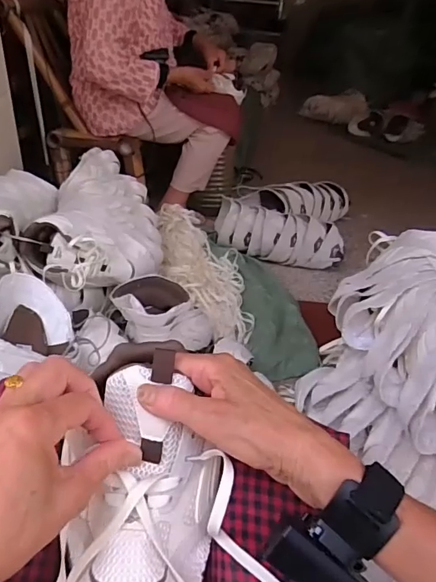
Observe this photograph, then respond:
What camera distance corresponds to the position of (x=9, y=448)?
25.0cm

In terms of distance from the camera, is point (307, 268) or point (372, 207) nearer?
point (307, 268)

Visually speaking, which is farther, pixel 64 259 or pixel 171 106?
pixel 171 106

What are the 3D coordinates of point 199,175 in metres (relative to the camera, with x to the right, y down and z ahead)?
(-0.058, -0.358, 1.410)

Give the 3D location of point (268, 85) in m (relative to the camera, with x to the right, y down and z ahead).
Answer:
(0.298, -1.224, 2.719)

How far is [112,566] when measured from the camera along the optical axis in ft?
0.965

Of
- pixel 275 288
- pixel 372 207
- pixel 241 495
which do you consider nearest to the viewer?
pixel 241 495

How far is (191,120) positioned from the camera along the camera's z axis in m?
1.341

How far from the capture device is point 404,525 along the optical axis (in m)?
0.255

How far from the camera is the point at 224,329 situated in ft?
3.416

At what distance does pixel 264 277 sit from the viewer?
1.226 meters

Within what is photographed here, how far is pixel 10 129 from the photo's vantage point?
129.2cm

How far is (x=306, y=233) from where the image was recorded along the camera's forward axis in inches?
50.14

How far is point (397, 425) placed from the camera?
2.162ft

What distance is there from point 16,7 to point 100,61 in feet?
1.164

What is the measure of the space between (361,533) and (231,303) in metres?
0.865

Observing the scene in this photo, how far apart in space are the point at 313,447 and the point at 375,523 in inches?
2.02

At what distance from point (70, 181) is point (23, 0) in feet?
2.447

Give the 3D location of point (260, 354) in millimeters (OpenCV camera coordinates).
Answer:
(93, 139, 1006)

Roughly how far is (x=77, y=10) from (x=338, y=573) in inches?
52.39

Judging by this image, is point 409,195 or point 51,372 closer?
point 51,372

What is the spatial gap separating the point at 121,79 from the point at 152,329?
2.313 feet

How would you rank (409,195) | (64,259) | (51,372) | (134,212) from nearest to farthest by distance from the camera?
(51,372), (64,259), (134,212), (409,195)
